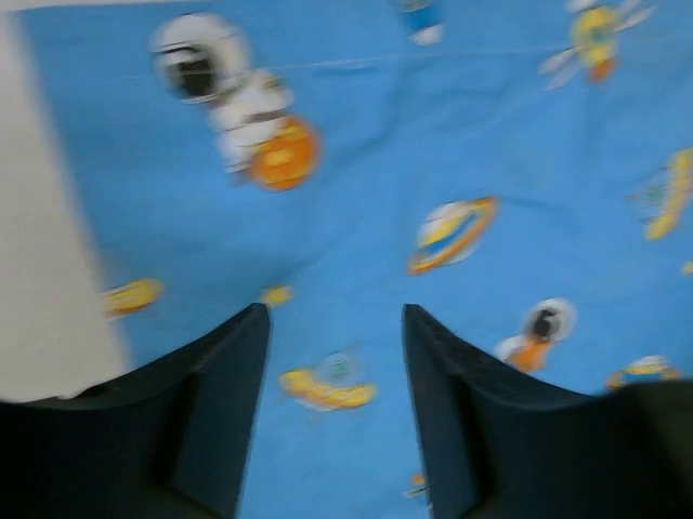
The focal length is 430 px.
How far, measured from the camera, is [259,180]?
206 mm

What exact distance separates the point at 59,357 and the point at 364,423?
0.587 feet

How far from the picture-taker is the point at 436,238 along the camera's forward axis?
240mm

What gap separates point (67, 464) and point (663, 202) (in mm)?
326

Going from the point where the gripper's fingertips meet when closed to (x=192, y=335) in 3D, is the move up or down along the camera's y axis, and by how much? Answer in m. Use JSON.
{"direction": "down", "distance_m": 0.021}

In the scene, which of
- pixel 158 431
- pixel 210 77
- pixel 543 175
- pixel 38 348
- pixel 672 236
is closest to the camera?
pixel 158 431

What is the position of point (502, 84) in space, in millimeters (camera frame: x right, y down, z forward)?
(79, -93, 217)

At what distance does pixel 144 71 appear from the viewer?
0.180 m

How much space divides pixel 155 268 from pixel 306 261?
0.249 feet

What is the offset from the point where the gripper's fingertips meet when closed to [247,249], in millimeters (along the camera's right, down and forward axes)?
(-46, -25, 67)

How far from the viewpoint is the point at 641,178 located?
258mm

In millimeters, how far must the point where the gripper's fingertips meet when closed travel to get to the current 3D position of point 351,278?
87

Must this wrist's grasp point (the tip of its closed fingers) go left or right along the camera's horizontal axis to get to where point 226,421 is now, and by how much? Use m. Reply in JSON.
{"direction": "left", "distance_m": 0.024}

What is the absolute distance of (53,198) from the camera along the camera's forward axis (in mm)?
189

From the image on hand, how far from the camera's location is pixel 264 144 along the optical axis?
0.201 meters

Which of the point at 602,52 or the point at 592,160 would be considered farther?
the point at 592,160

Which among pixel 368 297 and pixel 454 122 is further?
pixel 368 297

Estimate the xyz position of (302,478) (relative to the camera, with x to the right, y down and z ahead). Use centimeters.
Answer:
(-3.1, 14.2, 28.1)

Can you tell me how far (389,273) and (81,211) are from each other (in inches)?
6.14

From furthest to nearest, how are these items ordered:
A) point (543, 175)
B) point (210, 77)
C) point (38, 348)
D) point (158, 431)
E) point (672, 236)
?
point (672, 236), point (543, 175), point (38, 348), point (210, 77), point (158, 431)

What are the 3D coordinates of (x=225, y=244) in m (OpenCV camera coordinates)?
(-0.062, -0.011, 0.214)

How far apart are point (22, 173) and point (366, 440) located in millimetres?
241

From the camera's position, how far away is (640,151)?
251 mm

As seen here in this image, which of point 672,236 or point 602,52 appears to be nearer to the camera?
point 602,52

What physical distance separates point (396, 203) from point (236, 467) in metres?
0.154

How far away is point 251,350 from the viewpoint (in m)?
0.129

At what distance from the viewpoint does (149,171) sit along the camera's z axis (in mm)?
194
